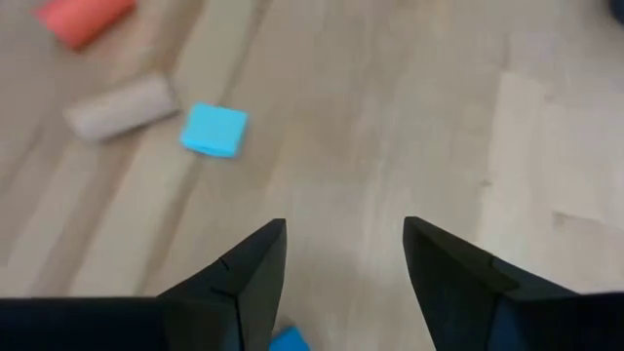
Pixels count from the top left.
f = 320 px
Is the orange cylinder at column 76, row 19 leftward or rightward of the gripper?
Left
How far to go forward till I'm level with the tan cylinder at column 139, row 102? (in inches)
4.1 inches
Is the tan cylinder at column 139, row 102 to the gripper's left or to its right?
Left
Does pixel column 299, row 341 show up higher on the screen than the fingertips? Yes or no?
No
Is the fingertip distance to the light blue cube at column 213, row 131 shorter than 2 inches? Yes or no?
No
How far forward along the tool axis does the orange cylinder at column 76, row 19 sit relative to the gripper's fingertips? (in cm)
14.3 centimetres
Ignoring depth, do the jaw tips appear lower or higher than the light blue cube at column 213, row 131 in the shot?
Lower
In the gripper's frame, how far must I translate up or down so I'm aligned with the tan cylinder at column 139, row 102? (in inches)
1.2 inches up
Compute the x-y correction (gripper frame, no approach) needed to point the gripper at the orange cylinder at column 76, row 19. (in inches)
6.9 inches left, 3.2 inches up
